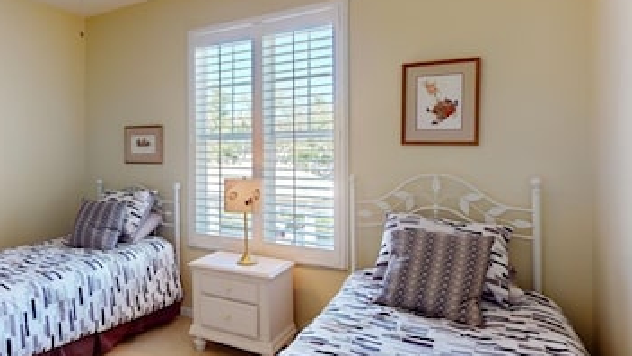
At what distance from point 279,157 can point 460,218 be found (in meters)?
1.18

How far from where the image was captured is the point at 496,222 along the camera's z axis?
2659 millimetres

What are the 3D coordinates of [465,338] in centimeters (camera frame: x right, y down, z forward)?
(53, 61, 188)

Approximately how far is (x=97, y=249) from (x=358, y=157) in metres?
1.92

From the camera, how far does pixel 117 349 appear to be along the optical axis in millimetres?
2766

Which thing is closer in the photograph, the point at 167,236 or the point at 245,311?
the point at 245,311

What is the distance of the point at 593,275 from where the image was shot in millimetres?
2535

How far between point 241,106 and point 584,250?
214 cm

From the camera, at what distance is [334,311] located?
2048mm

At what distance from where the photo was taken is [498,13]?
2.59 metres

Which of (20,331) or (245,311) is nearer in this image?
(20,331)

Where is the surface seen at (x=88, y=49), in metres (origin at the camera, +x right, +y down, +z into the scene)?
(-2.19, -1.23, 3.76)

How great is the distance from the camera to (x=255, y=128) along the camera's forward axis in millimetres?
3150

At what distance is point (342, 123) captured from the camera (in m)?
2.90

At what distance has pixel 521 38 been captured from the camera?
8.42 ft

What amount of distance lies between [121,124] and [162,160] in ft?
1.96

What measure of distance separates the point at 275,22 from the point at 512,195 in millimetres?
1806

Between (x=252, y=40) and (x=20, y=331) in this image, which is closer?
(x=20, y=331)

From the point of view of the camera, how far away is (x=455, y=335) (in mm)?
1908

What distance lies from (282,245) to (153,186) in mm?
1276

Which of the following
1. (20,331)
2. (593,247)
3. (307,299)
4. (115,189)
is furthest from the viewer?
(115,189)

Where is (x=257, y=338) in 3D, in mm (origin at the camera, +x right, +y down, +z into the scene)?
(-394, 987, 2746)

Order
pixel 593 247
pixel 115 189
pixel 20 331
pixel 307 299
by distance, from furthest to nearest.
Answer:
pixel 115 189 > pixel 307 299 > pixel 593 247 > pixel 20 331
